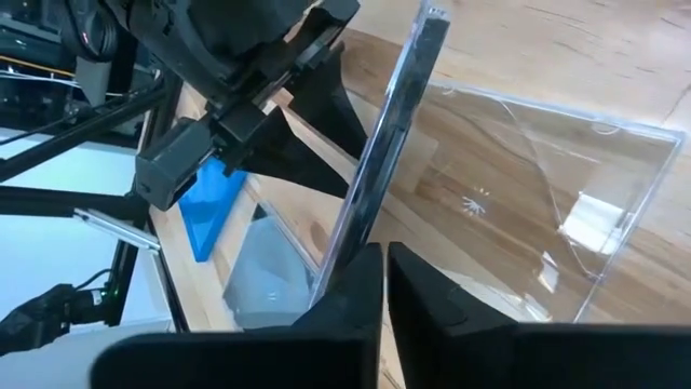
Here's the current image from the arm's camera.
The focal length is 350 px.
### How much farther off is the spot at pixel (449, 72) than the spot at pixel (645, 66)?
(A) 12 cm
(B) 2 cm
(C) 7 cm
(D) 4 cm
C

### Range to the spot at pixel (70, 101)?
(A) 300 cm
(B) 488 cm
A

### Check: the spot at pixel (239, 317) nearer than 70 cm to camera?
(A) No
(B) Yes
B

